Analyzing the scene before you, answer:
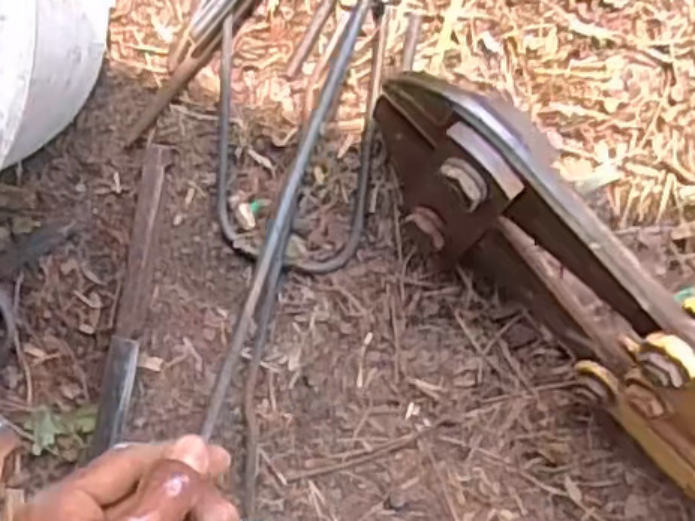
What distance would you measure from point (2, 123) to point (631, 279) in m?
0.283

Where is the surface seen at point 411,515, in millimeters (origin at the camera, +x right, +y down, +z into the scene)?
(39, 156, 549)

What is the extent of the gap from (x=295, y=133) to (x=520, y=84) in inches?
5.17

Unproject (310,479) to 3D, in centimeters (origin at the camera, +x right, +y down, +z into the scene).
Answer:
(-2.3, 13.6, 55.2)

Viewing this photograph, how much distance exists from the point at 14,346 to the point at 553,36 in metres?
0.379

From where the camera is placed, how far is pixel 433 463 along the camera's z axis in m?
0.544

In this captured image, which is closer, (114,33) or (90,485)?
(90,485)

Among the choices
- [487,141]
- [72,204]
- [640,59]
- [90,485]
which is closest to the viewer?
[90,485]

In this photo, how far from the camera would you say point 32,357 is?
566 mm

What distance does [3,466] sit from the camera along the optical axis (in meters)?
0.568

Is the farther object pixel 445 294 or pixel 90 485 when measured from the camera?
pixel 445 294

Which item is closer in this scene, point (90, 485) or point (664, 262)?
point (90, 485)

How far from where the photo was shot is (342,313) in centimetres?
54.2

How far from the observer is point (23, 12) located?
34.1cm

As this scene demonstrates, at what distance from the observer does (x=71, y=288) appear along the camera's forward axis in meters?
0.556

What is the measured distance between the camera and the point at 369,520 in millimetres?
553

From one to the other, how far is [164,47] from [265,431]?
242 millimetres

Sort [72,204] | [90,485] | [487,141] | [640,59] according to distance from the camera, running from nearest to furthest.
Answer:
[90,485]
[487,141]
[640,59]
[72,204]

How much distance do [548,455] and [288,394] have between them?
0.523 feet

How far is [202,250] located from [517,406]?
21.2cm

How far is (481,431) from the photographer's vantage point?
1.767 ft

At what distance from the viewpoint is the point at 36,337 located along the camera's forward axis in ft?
1.851

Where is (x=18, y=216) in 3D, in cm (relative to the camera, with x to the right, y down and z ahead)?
(-20.7, -2.8, 55.0)
